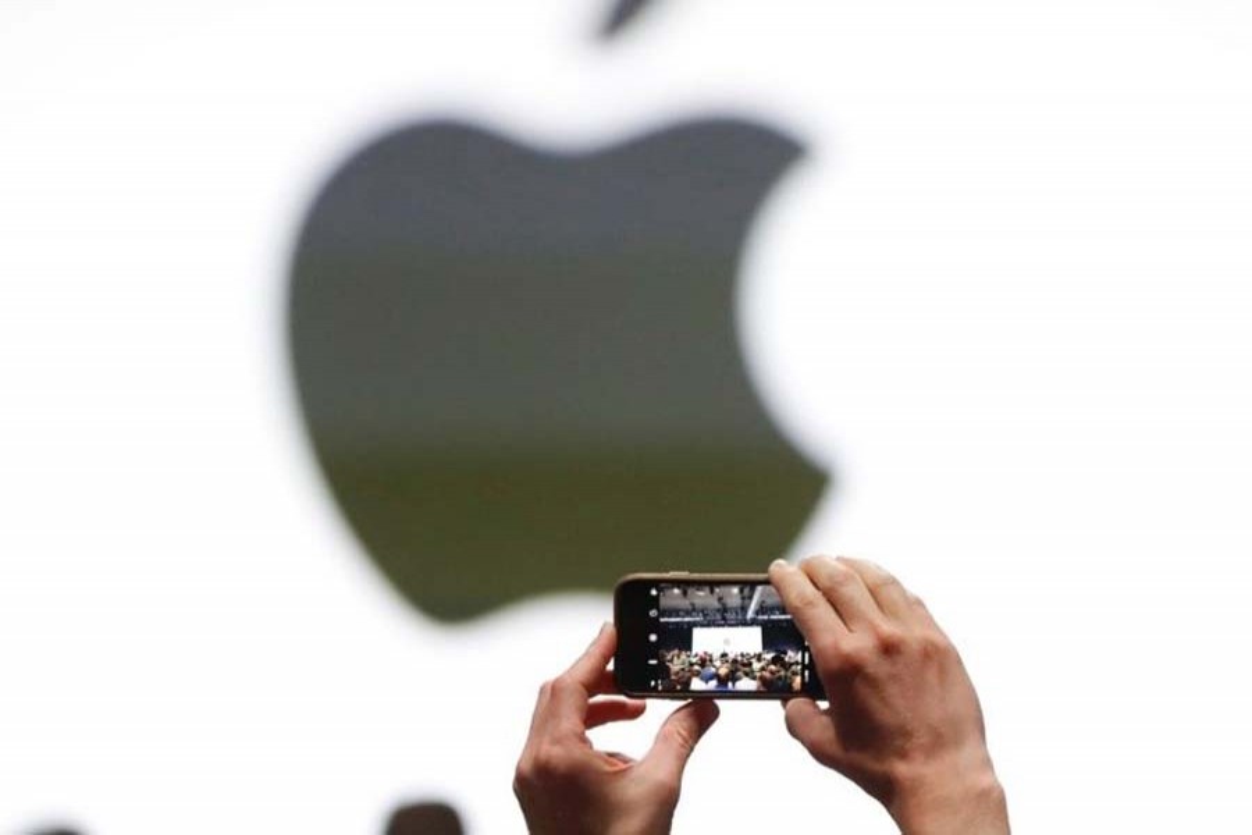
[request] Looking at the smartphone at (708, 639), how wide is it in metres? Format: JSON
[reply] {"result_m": 0.08}
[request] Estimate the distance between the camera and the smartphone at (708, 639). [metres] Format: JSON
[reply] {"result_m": 1.41}
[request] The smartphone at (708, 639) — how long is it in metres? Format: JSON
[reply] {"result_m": 0.13}
